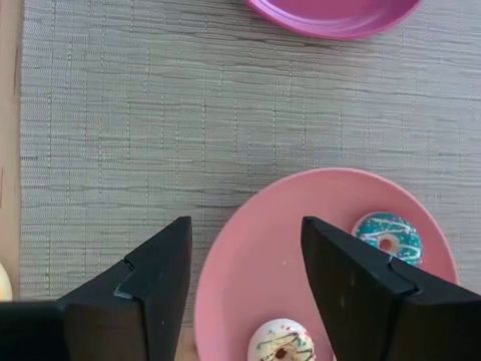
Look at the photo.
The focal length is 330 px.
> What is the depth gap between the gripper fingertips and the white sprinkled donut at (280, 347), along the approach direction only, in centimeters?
6.9
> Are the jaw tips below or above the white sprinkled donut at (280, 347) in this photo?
above
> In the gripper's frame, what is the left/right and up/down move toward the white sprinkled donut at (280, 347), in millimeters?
right by 28, down by 126
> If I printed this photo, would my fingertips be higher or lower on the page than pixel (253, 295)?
higher
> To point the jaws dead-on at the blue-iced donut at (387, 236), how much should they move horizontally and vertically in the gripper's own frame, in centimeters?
right by 10.9, down by 6.5
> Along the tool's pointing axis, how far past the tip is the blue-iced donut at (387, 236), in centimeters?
11.1
